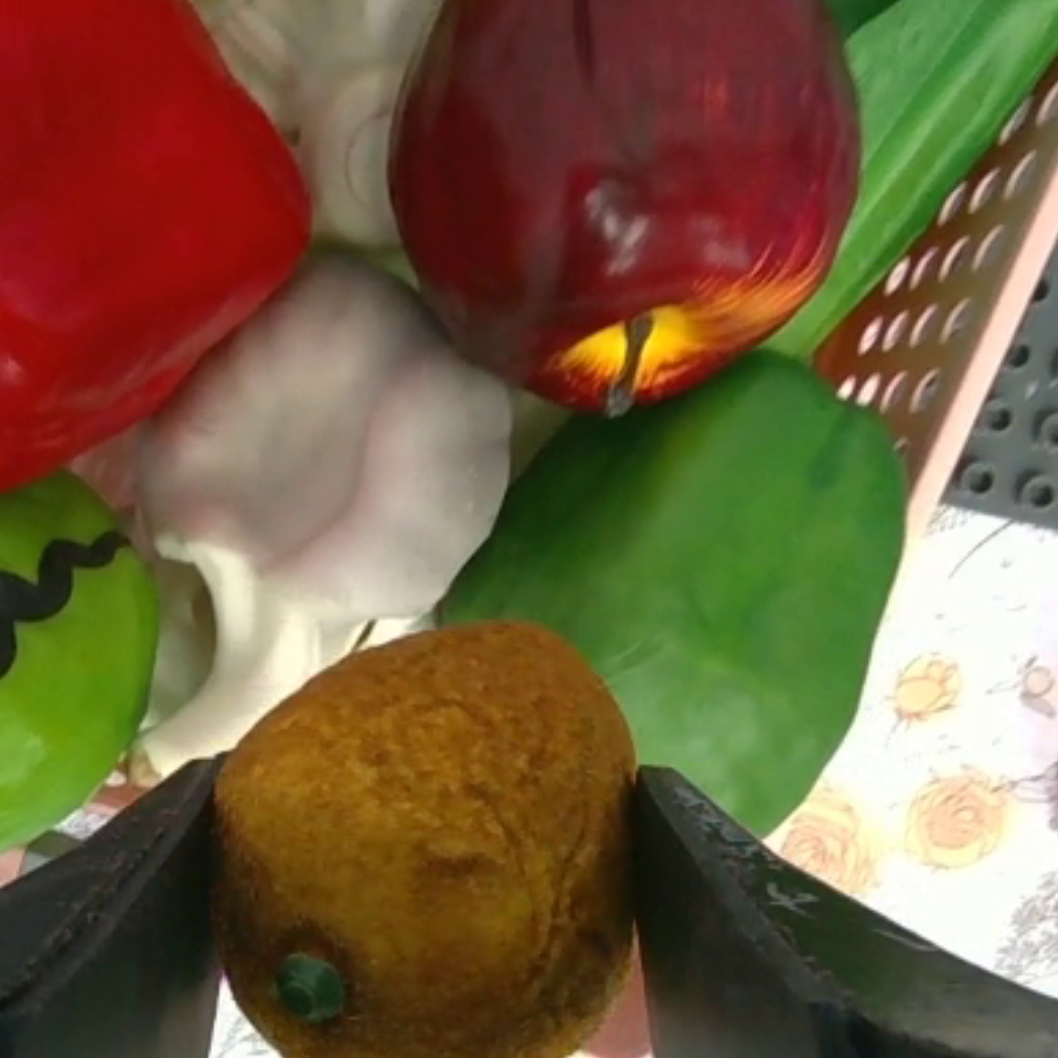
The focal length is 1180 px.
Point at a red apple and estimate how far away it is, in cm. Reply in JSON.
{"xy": [626, 152], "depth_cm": 16.2}
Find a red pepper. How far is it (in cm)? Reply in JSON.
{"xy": [37, 226], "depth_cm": 15.8}
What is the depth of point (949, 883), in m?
0.327
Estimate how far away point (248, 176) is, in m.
0.187
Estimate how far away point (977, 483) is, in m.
0.299
